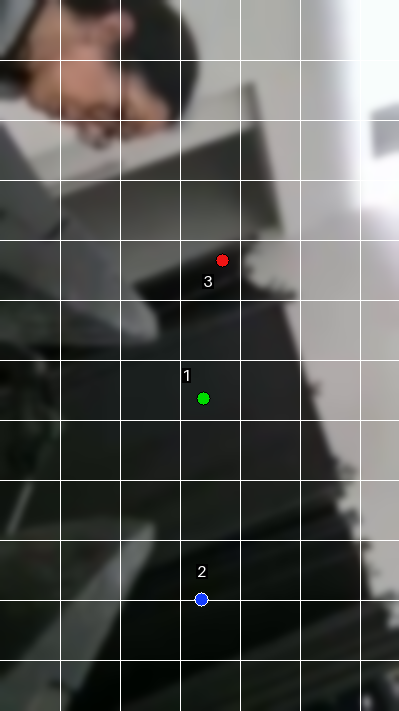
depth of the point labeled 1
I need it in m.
2.54
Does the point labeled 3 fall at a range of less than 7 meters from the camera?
Yep
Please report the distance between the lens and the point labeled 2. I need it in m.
2.82
